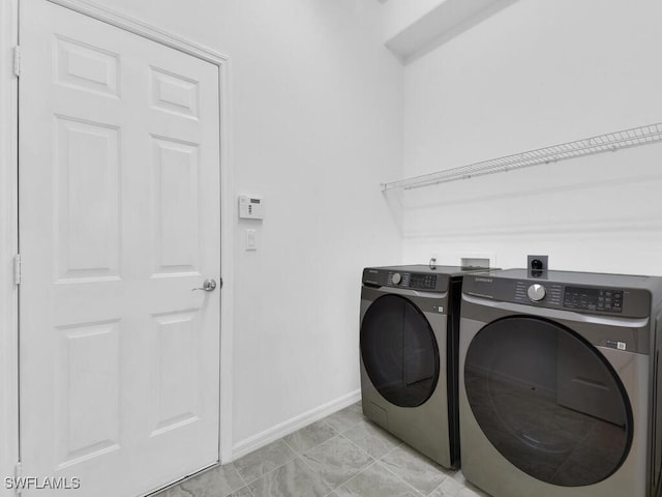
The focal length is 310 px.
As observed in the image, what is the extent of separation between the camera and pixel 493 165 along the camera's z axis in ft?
6.27

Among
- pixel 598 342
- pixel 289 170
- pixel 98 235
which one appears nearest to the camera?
pixel 598 342

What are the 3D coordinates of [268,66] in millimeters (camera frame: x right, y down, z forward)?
(-349, -1012, 1727)

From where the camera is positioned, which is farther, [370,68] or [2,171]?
[370,68]

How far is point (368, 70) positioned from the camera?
7.42 ft

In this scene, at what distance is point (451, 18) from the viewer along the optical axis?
6.97 ft

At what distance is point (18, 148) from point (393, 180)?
2112 mm

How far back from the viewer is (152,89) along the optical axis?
1.38m

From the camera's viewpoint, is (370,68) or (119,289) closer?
(119,289)

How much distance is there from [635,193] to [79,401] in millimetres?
2629

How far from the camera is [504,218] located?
1.95 metres

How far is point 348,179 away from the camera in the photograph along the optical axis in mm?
2141

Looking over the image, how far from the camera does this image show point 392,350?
174cm

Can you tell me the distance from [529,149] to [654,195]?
0.61 metres

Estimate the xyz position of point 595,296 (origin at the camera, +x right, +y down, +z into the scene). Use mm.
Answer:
(885, 161, 1037)

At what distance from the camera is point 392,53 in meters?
2.44

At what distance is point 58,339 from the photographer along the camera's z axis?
46.9 inches

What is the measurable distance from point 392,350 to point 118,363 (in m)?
1.32

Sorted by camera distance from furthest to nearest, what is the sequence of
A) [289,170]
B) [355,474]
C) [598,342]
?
1. [289,170]
2. [355,474]
3. [598,342]

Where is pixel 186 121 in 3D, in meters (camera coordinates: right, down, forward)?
(-0.68, -0.60, 1.46)

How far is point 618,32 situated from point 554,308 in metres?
1.47

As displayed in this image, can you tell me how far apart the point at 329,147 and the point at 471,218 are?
1.07 meters

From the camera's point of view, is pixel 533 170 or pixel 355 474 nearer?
pixel 355 474
